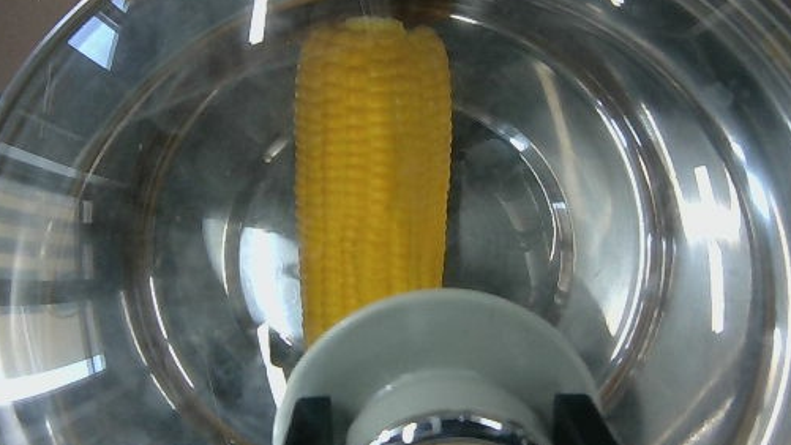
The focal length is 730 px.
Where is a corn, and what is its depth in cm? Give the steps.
Pixel: (371, 79)
Endpoints: (296, 180), (449, 180)
Size in the image = 449 - 296 = 153 px
Real size: about 5.0 cm
Distance from the camera = focal length * real size / size in the image = 730 * 5.0 / 153 = 23.9 cm
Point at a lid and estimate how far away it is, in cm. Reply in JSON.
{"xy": [670, 161], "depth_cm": 24.9}
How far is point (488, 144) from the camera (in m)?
0.287
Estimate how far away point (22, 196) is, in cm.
18.5
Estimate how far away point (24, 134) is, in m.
0.177
